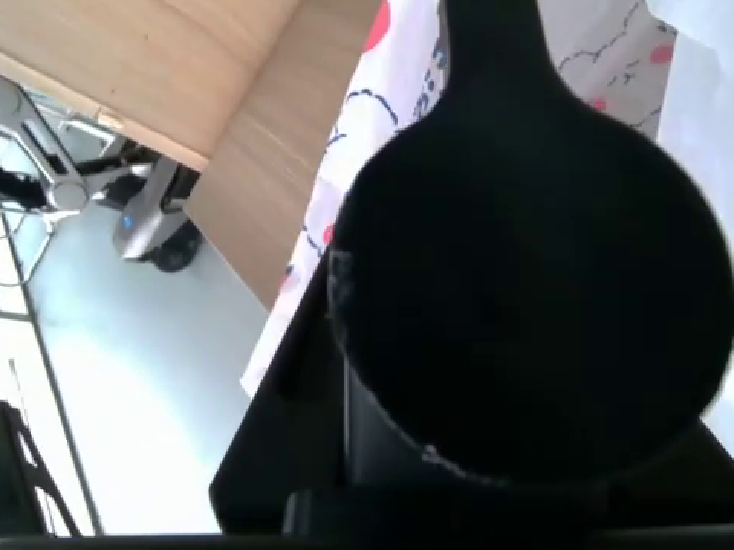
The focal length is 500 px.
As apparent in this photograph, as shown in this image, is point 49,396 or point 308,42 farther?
point 49,396

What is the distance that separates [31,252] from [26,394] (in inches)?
37.91

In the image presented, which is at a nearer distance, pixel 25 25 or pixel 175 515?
pixel 25 25

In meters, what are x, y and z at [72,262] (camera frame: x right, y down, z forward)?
(-1.436, -0.065, 2.529)

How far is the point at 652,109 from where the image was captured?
0.30 m

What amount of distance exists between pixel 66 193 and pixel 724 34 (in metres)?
1.73

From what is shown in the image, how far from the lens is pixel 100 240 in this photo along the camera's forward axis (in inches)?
95.26

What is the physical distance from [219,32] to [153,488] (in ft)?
5.19

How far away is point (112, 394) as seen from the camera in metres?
1.98

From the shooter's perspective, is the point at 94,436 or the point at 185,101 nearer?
the point at 185,101

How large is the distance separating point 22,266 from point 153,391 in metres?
1.52

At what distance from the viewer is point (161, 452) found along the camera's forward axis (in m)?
1.70

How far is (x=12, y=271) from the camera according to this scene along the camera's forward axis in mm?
2716

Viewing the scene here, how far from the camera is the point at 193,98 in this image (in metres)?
0.56

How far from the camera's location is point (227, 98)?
58.3cm

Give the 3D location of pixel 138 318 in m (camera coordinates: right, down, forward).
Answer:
(-0.895, 0.171, 2.024)

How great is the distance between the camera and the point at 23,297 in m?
2.61

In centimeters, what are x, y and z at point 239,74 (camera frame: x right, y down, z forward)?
(-14.3, -22.8, 57.3)

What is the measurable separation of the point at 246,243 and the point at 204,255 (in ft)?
4.75

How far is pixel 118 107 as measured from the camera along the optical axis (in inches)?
21.07

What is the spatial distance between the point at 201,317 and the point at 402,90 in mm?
1714

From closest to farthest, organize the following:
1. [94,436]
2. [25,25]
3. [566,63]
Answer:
[566,63] → [25,25] → [94,436]

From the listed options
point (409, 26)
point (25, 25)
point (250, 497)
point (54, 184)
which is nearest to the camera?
point (250, 497)
